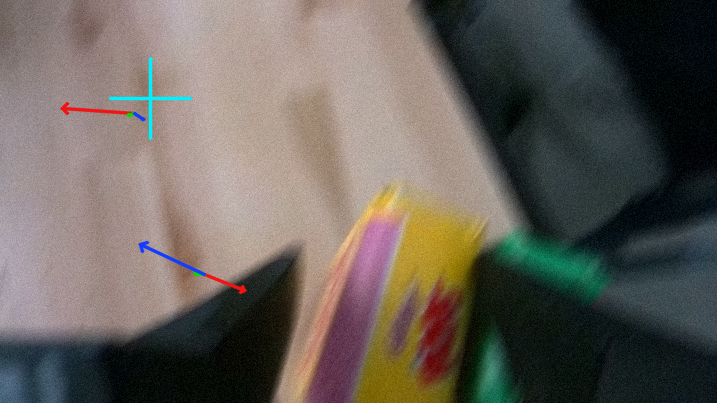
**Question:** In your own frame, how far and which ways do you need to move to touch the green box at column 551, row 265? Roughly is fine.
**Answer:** To get to the green box at column 551, row 265: 0.05 m right, 0.00 m up and 0.00 m back.

